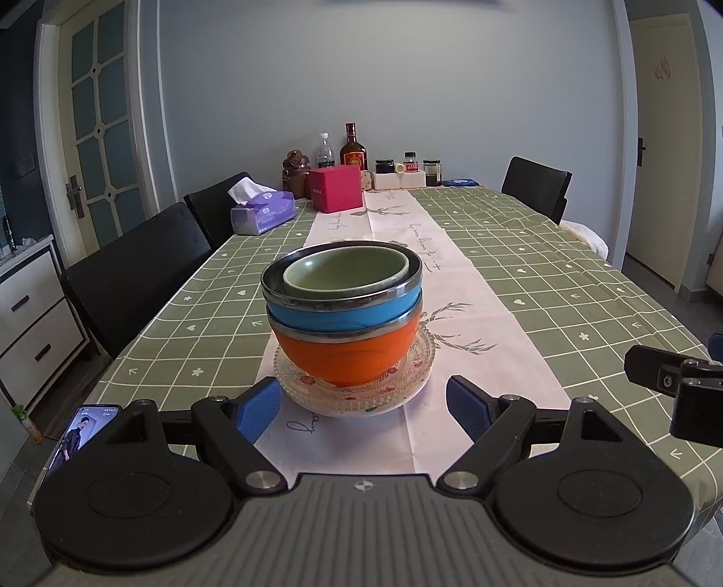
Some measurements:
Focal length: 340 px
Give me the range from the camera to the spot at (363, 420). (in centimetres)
about 27.8 cm
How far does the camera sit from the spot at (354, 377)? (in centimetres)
about 26.0 cm
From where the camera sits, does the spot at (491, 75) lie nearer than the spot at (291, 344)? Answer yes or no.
no
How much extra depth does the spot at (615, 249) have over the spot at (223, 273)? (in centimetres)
about 79.3 cm
